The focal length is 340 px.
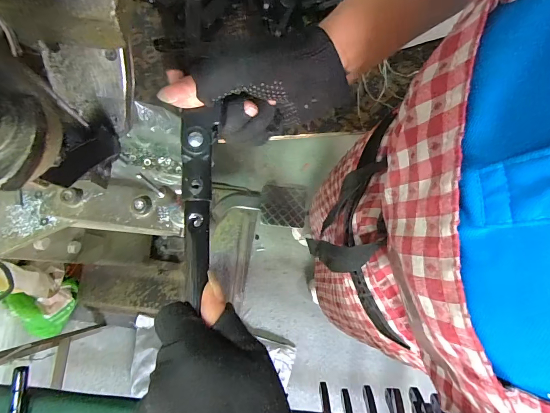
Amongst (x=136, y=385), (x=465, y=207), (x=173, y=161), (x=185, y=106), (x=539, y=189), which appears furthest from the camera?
(x=136, y=385)

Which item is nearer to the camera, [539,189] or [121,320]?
[539,189]

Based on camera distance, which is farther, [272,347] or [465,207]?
[272,347]

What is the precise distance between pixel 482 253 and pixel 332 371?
1103 mm

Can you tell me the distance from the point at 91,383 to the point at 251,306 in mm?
576

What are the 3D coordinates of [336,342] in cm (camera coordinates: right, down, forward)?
(20.7, 45.7, 113.7)

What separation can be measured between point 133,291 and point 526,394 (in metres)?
1.119

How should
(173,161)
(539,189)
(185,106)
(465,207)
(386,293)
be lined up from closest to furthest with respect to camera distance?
(539,189) → (465,207) → (185,106) → (386,293) → (173,161)

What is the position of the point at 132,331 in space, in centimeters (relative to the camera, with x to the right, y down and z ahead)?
(-48.0, 42.1, 114.0)

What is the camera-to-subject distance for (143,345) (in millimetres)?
1080

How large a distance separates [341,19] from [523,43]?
0.451 feet

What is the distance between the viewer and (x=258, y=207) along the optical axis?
1.104 metres

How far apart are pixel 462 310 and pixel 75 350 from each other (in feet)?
4.400

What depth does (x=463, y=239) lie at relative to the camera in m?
0.148

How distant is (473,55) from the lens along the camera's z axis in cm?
15.2

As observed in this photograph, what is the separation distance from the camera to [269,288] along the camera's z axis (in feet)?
3.939

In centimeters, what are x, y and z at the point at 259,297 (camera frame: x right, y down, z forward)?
(-5.5, 32.1, 119.5)

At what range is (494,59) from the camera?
146 millimetres

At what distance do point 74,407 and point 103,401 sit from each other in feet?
0.136

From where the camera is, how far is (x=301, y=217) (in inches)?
44.18

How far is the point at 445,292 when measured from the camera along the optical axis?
15.6 cm

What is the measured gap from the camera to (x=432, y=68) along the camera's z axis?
0.177 m

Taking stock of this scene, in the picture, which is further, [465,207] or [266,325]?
[266,325]
